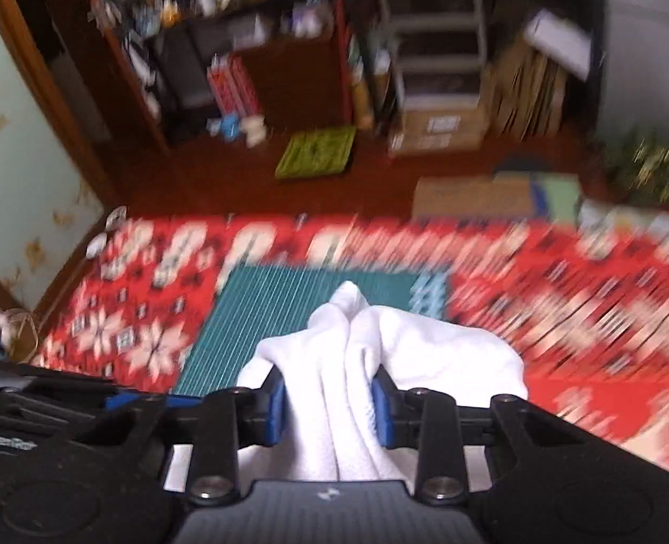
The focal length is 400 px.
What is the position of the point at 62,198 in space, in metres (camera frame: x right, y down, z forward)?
(-1.170, -0.324, 1.390)

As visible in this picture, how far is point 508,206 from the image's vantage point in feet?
3.91

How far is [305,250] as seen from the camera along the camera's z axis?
1.865 feet

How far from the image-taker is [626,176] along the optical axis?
109.0 cm

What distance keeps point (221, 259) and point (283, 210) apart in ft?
2.89

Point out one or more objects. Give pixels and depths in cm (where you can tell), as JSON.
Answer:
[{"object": "red patterned blanket", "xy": [581, 310], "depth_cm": 40.1}, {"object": "teal mat", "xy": [257, 299], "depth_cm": 52.5}, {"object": "bunched white cloth", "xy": [342, 379]}]

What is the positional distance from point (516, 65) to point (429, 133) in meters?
0.50

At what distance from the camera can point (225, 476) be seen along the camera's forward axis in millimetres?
59

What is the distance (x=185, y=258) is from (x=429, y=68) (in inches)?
58.14

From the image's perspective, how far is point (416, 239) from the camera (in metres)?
0.54

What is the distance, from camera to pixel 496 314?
42.8cm

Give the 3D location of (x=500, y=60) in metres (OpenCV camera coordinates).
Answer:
(0.725, -0.929, 1.445)

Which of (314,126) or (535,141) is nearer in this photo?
(535,141)

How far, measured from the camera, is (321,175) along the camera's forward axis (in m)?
1.54

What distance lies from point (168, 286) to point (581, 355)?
1.899 ft

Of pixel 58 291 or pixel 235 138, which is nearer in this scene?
pixel 58 291

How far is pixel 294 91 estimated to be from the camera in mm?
1689

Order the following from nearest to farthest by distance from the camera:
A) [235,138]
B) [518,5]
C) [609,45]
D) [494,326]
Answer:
[494,326] < [609,45] < [518,5] < [235,138]
